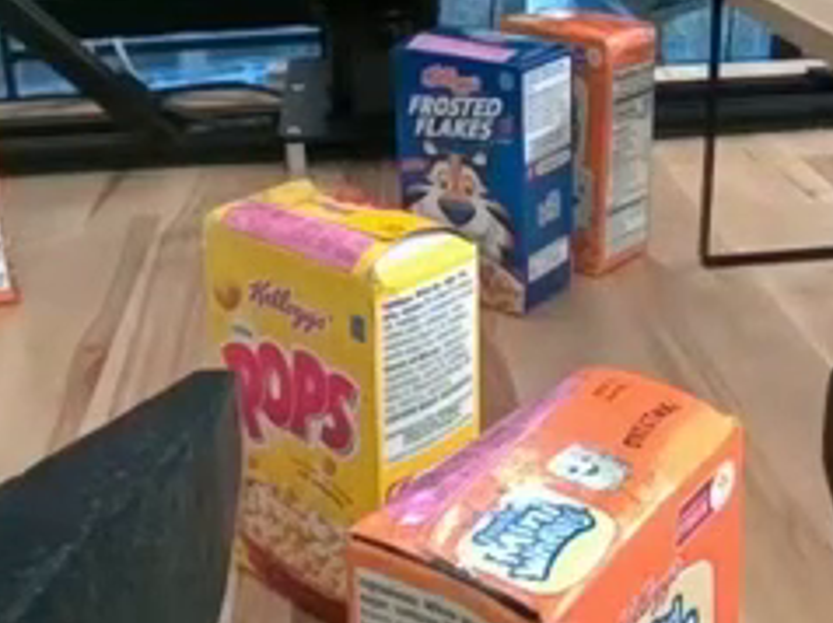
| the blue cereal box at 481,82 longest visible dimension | 129mm. |
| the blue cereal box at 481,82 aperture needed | 79mm. |
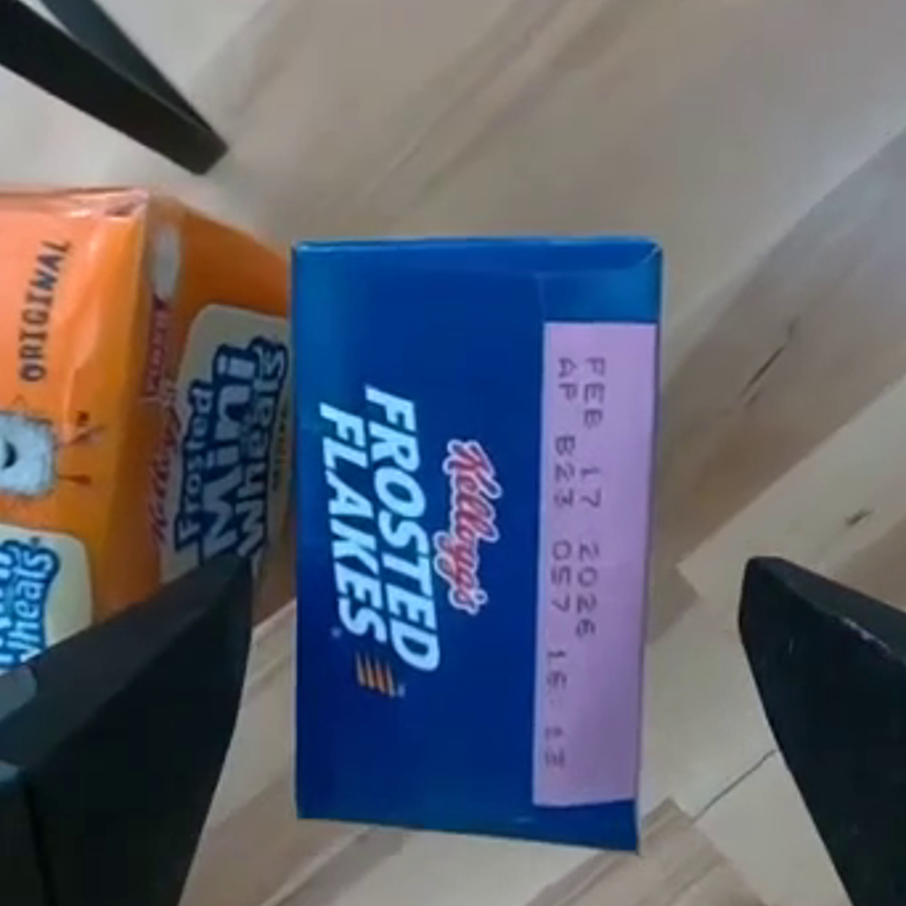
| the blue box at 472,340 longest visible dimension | 68mm. |
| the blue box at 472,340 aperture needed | 40mm. |
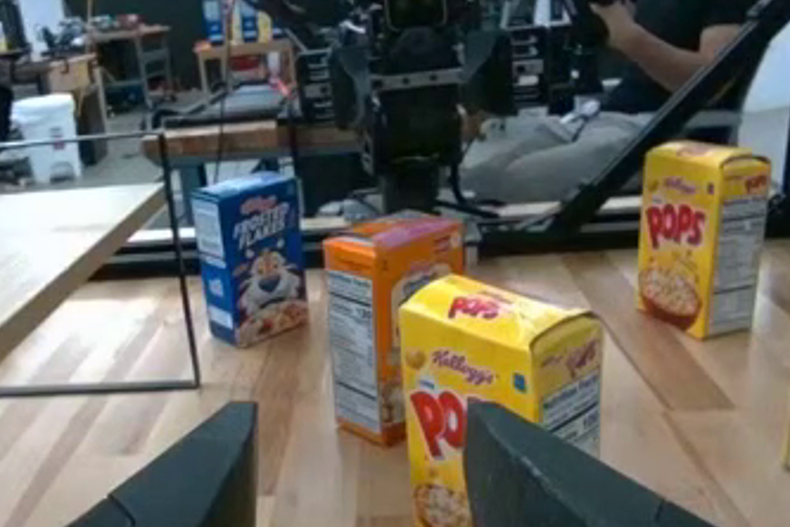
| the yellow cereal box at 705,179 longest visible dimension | 131mm. |
